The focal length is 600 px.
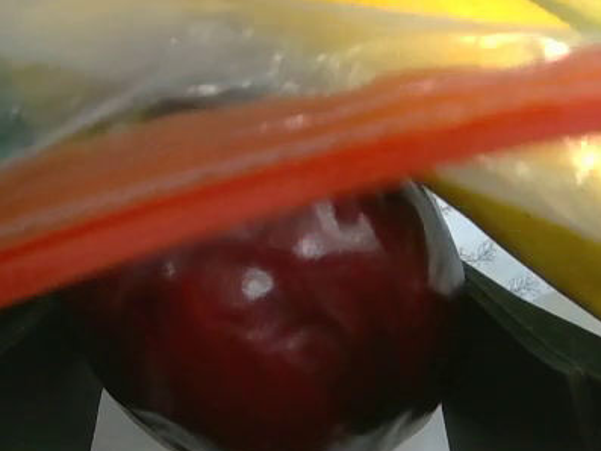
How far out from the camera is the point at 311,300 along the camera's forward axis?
93 millimetres

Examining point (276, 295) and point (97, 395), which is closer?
point (276, 295)

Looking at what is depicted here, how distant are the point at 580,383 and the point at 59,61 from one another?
9.3 centimetres

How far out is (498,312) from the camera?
0.340 feet

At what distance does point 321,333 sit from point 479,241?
0.501 ft

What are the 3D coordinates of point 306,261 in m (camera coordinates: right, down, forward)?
(0.001, 0.005, 0.093)

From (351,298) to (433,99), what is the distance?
0.110 feet

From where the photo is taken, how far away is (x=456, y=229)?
22.9cm

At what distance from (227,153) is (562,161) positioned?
0.176 ft

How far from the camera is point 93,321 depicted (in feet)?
0.328

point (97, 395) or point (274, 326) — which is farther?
point (97, 395)

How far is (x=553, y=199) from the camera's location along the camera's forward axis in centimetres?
9.9

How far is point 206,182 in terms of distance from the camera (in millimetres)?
86

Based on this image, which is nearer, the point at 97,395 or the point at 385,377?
the point at 385,377

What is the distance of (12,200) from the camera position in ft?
0.280

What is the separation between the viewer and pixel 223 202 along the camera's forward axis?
0.086 meters

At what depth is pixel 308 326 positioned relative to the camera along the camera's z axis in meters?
0.093

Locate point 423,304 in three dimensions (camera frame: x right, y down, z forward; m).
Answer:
(0.021, 0.013, 0.102)

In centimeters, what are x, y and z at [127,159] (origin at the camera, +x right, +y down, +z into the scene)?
(-2.6, -1.0, 8.7)

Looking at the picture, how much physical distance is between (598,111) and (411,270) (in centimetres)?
3.9
